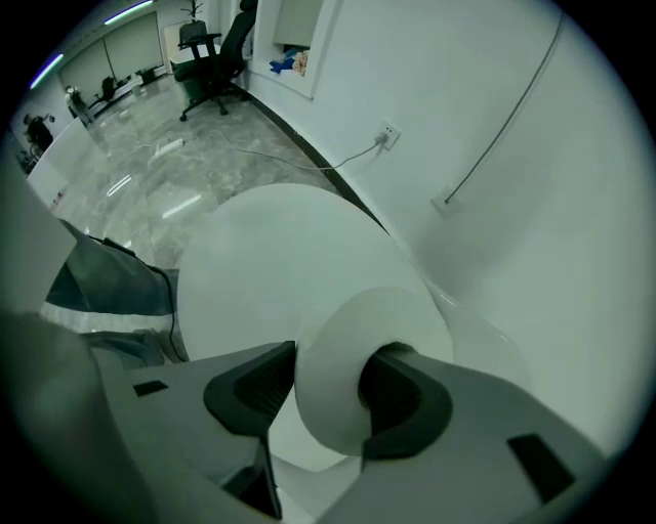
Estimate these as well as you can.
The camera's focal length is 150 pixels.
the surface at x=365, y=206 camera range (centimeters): 81
